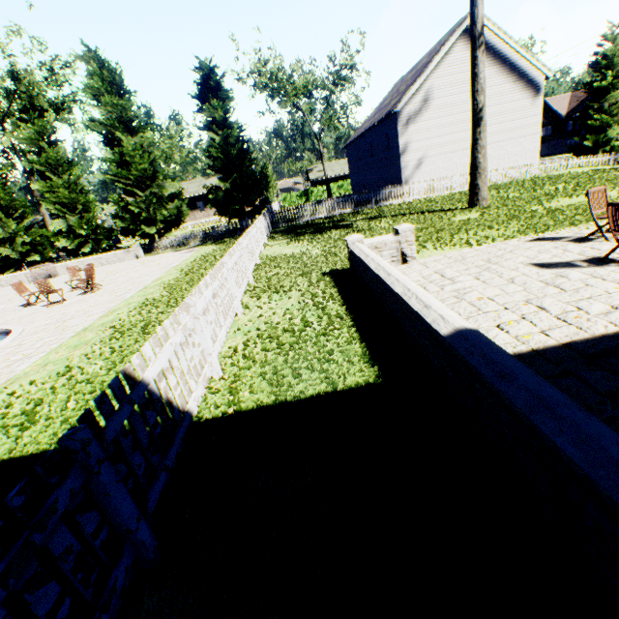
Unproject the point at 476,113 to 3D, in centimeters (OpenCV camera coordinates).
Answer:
(694, -815, 1288)

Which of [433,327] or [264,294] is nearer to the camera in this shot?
[433,327]

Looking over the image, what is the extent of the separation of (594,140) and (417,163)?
17866mm

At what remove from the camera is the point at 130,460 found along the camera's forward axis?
257 centimetres

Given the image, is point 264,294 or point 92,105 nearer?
point 264,294

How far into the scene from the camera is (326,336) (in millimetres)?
5453

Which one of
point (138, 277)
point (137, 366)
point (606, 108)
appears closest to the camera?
point (137, 366)

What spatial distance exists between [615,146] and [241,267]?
35.0m

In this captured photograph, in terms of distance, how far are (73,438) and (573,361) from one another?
192 inches

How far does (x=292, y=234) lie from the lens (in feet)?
60.1

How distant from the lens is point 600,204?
711 cm

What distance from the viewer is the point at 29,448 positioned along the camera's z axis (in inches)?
165

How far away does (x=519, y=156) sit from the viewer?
894 inches

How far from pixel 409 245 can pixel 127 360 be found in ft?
23.5

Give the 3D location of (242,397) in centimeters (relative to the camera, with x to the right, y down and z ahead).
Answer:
(-94, 124, 435)

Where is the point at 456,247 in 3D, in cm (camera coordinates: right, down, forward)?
(435, -184, 912)

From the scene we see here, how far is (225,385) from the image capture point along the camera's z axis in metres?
4.69

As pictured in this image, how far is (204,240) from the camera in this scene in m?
26.0

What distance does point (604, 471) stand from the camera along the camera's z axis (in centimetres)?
163

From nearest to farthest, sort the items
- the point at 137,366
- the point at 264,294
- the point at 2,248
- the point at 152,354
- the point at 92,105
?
1. the point at 137,366
2. the point at 152,354
3. the point at 264,294
4. the point at 92,105
5. the point at 2,248

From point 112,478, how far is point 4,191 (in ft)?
99.2

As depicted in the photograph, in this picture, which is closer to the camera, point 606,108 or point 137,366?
point 137,366

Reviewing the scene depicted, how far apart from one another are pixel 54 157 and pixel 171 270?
16014mm
